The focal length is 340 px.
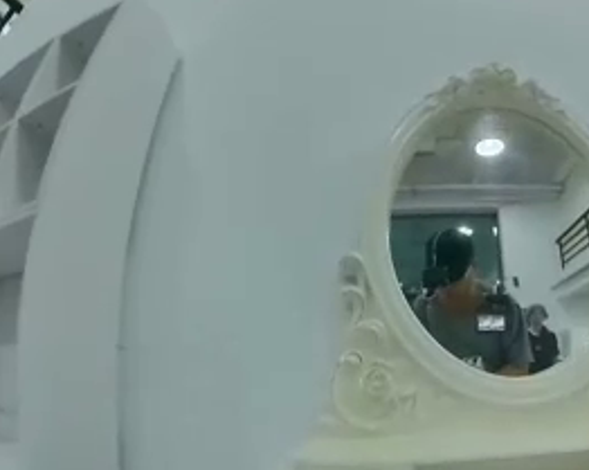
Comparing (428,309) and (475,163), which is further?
(475,163)

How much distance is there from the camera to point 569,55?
0.66 meters

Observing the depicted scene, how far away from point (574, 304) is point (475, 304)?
0.20 m

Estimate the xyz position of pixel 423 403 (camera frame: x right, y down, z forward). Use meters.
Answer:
(0.198, 0.270, 0.476)

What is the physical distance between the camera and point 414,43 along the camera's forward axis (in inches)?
31.53

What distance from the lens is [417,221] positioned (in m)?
0.63

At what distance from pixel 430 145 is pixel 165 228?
60.9cm

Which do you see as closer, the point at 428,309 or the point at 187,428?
the point at 428,309

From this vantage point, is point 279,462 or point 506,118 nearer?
point 279,462

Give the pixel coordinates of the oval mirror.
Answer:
(488, 250)

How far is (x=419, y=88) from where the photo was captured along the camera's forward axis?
0.74m

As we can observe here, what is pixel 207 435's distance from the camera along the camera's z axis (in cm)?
62.3

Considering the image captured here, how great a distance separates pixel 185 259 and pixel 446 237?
547mm

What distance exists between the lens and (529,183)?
23.44 inches

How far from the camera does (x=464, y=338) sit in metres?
0.52

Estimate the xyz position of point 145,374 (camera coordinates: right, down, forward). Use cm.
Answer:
(-34.1, 27.9, 72.7)

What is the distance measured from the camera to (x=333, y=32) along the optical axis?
90.4cm

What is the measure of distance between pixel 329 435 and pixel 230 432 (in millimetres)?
214
